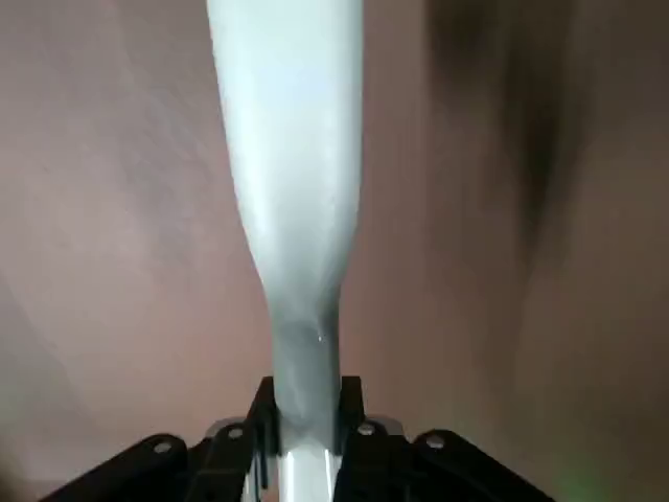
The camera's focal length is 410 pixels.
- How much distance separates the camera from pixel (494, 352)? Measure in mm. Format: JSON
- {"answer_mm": 339}
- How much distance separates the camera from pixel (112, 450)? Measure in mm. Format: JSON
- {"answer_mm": 465}
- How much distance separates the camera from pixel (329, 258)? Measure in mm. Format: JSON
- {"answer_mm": 116}
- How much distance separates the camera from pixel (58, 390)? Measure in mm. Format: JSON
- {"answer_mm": 423}
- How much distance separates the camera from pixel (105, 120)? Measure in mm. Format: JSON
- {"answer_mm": 275}
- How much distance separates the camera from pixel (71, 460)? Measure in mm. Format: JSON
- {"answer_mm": 483}
